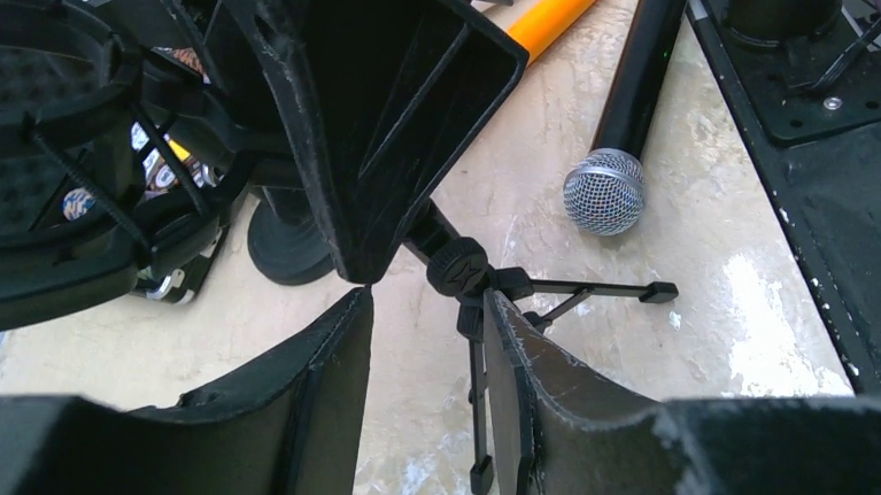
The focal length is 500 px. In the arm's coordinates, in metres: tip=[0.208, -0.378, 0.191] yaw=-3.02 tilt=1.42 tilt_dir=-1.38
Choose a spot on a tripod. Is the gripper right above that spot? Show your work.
Tripod: pixel (461, 273)
Going straight down, the gripper lands at: (554, 414)
Offset right in the picture ≈ 0.003 m
Offset up in the picture ≈ 0.019 m
Picture right, in the arm's axes = (cos(yaw), sin(yaw)) = (cos(-3.02), sin(-3.02)) = (-0.993, -0.121)
Picture up, in the arm's axes = (-sin(yaw), cos(yaw)) = (0.121, -0.993)
Move = offset right × picture right + offset up × picture up = 0.003 × (-0.993, -0.121) + 0.019 × (0.121, -0.993) = (-0.001, -0.019) m
Target = tip + move = (0.208, -0.378) + (-0.001, -0.019) = (0.207, -0.397) m
Distance to move = √((-0.001)² + (-0.019)²) = 0.019 m
Lined up (within 0.02 m)? 0.019 < 0.02, so yes
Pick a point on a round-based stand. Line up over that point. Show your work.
Round-based stand: pixel (288, 245)
Going straight down, the gripper lands at: (554, 414)
Offset right in the picture ≈ -0.196 m
Offset up in the picture ≈ 0.140 m
Picture right, in the arm's axes = (cos(yaw), sin(yaw)) = (cos(-3.02), sin(-3.02)) = (-0.993, -0.121)
Picture up, in the arm's axes = (-sin(yaw), cos(yaw)) = (0.121, -0.993)
Move = offset right × picture right + offset up × picture up = -0.196 × (-0.993, -0.121) + 0.140 × (0.121, -0.993) = (0.212, -0.115) m
Target = tip + move = (0.208, -0.378) + (0.212, -0.115) = (0.420, -0.493) m
Distance to move = √(0.212² + (-0.115)²) = 0.241 m
Lined up to begin with (within 0.02 m)? 0.241 ≥ 0.02, so no
